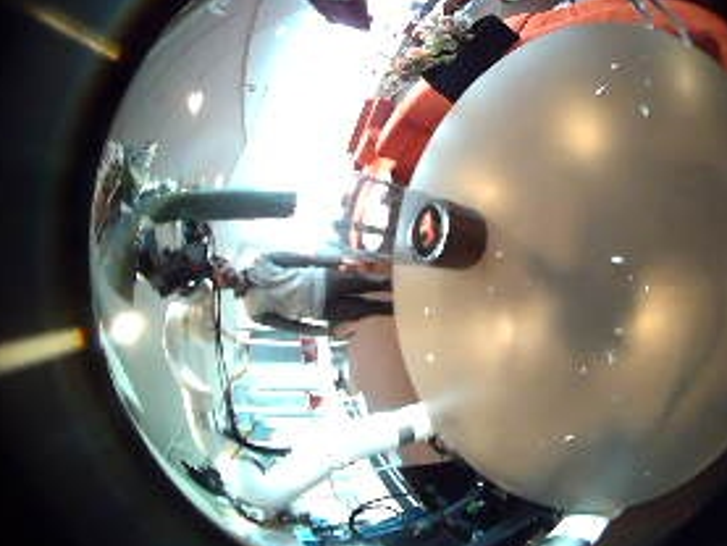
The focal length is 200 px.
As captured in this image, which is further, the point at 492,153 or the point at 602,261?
the point at 492,153

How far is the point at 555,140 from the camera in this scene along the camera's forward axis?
14.1 cm

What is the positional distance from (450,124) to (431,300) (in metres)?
0.453

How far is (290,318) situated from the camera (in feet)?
4.381

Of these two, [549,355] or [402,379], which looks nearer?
[549,355]

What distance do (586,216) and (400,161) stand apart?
1.747 m

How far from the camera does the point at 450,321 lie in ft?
1.167

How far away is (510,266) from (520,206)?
94 millimetres

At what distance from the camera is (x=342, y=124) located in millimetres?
4406

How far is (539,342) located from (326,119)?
18.919ft

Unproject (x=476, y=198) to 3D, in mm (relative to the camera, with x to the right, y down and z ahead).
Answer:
(197, -137, 298)

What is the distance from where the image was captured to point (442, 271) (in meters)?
0.387

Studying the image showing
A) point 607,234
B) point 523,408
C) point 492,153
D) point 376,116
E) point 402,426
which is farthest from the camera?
point 376,116

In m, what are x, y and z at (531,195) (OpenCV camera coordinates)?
(0.225, -0.108, 0.189)

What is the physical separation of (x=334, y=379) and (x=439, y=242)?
5.237 metres

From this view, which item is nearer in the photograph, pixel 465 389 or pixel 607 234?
pixel 607 234

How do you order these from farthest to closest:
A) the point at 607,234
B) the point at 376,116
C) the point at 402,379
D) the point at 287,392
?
1. the point at 287,392
2. the point at 376,116
3. the point at 402,379
4. the point at 607,234

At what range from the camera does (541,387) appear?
16.5 cm

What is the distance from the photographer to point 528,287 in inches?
7.76

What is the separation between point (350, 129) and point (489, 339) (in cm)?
575.3

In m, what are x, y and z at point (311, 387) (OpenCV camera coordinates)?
(-1.355, 2.555, 4.391)

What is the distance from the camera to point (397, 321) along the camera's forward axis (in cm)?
57.6

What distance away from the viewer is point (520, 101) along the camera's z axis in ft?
0.606
